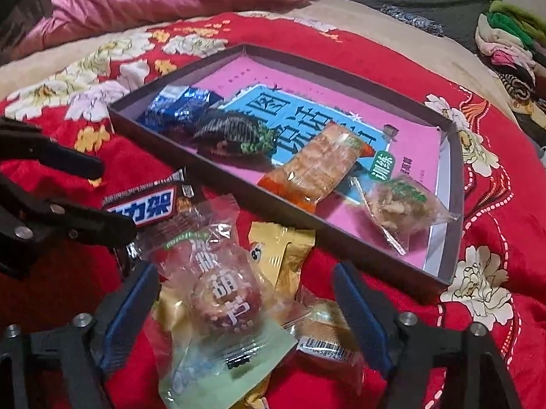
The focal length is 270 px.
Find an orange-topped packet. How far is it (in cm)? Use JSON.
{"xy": [314, 172], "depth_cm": 17.5}
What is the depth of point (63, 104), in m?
0.28
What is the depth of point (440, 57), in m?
0.65
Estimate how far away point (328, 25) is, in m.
0.55
